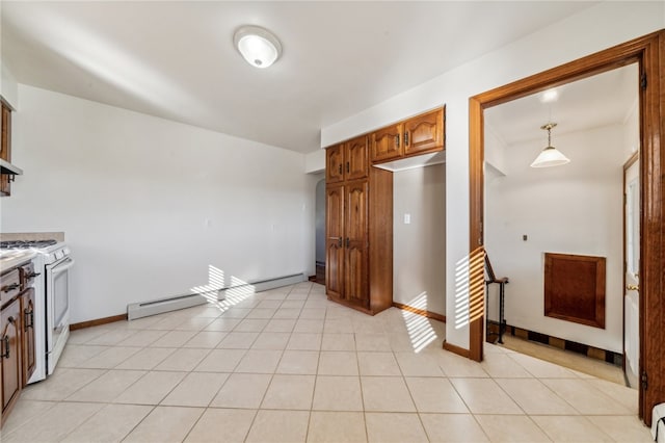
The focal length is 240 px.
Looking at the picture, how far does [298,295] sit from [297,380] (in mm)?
2048

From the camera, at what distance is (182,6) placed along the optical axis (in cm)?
149

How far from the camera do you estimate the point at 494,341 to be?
3648 mm

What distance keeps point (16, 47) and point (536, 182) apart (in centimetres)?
604

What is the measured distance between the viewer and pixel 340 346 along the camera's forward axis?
2225mm

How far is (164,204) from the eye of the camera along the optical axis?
317 cm

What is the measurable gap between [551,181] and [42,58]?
6018 millimetres

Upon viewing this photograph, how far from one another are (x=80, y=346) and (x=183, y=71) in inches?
108

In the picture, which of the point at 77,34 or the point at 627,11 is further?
the point at 77,34

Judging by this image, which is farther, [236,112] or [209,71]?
[236,112]

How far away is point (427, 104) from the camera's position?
2.31 meters

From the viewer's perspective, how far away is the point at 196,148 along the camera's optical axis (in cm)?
344

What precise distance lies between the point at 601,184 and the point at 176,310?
5.94m

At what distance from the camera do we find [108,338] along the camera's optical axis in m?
2.38

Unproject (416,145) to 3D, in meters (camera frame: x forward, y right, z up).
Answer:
(2.46, 0.87, 0.80)

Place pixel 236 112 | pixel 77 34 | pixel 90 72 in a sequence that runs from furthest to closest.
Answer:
pixel 236 112 → pixel 90 72 → pixel 77 34

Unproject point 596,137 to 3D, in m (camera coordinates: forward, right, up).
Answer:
(3.22, 3.61, 1.14)

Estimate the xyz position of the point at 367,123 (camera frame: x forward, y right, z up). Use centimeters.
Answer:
(290, 43, 121)

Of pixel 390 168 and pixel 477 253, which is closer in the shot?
pixel 477 253

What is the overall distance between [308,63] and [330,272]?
263cm

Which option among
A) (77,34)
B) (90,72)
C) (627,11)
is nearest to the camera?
(627,11)

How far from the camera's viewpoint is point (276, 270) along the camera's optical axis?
4.35 m

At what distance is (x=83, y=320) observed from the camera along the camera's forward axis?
261 centimetres
